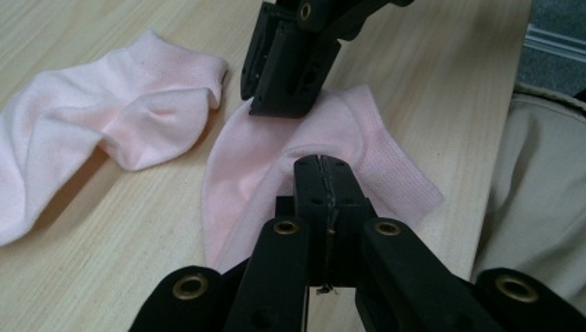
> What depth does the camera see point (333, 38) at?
10.2 centimetres
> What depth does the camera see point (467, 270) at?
12.0 centimetres
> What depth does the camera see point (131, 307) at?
12.0 centimetres
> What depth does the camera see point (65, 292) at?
12.4 centimetres
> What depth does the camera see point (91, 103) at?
15.3 centimetres
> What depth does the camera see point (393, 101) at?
15.4 centimetres
